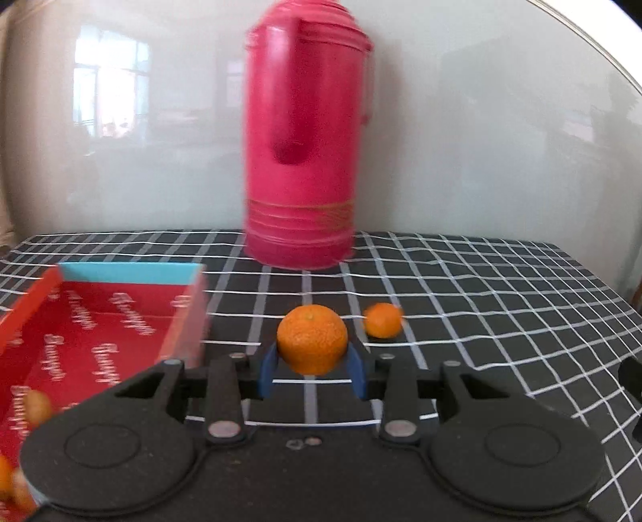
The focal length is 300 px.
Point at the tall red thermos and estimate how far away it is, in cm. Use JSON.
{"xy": [303, 141], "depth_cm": 28.0}
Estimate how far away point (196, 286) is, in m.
0.210
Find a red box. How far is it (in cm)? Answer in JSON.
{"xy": [100, 321], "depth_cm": 23.1}
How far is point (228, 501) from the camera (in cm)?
3.9
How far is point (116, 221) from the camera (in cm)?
45.0
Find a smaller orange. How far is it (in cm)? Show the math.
Location: (382, 319)
Edge pixels: (363, 320), (403, 320)
Size in pixels = 403 - 363 = 40 px
Physical size ≈ 3.3 cm
Distance = focal length · physical size / size in pixels = 300 · 3.3 / 40 = 24.8 cm
